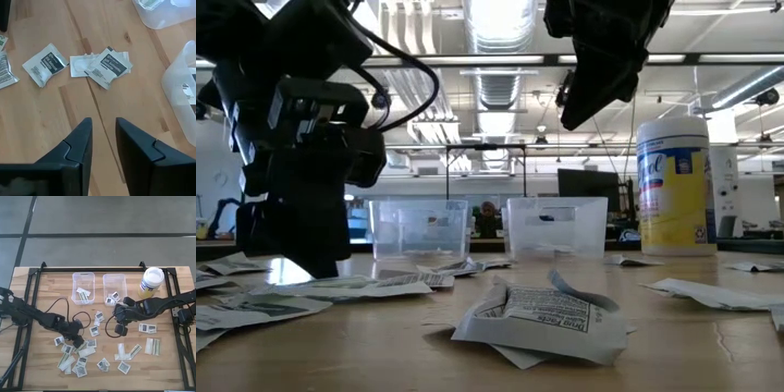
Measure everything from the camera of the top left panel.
- Would you say the fresh packet @ column 44, row 64 is wider than 2.8 centimetres?
- Yes
